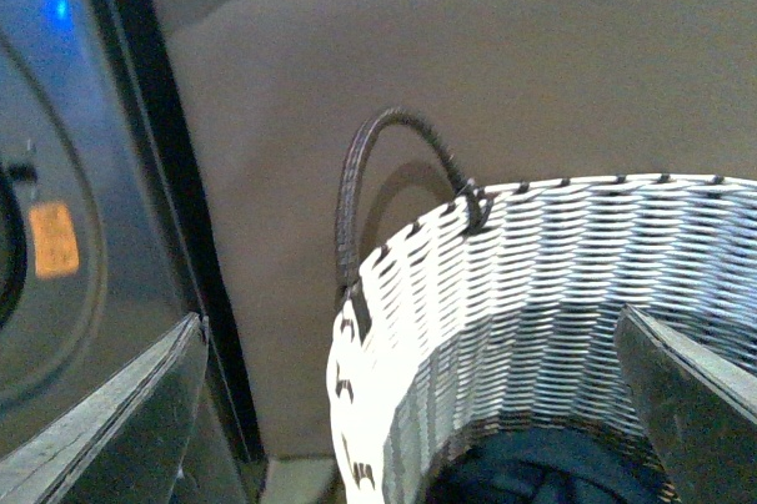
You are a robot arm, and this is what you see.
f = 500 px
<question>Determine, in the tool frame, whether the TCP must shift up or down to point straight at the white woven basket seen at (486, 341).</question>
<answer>down</answer>
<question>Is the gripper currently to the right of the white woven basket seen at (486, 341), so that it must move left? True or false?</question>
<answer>false</answer>
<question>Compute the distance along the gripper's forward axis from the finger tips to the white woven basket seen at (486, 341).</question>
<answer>239 mm</answer>
